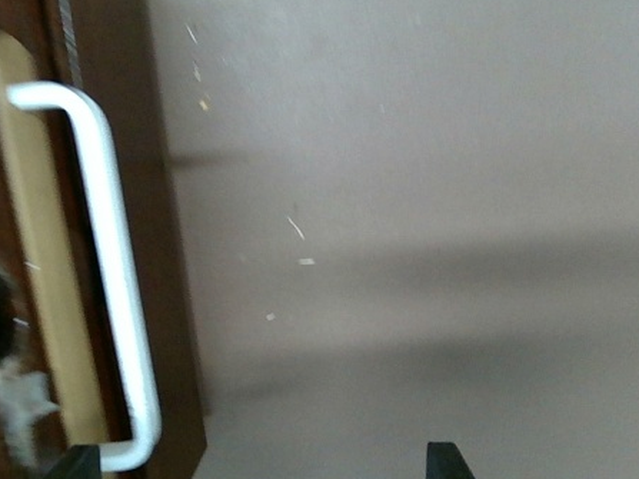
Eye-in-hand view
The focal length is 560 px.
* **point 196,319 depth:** 39.2 cm
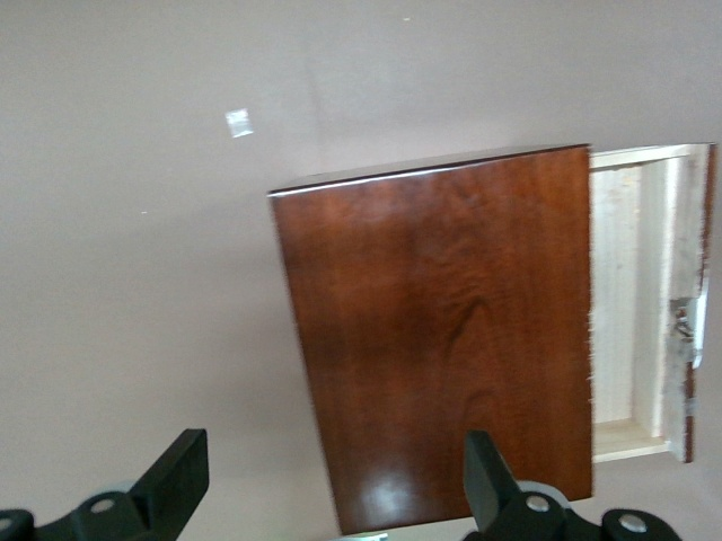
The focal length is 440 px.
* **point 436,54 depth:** 50.8 cm
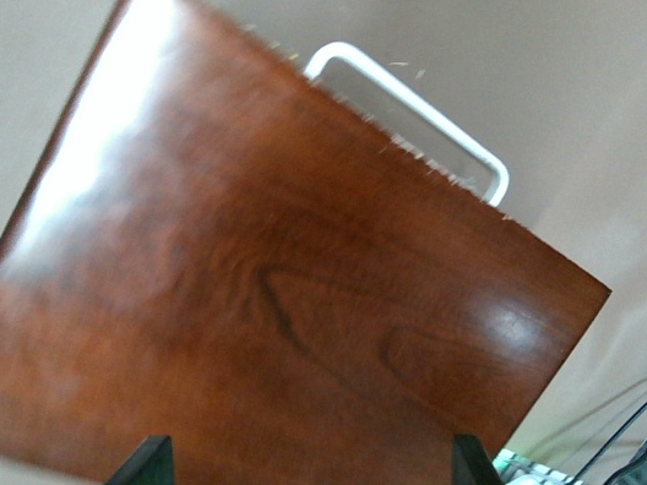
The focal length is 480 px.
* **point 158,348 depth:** 25.7 cm
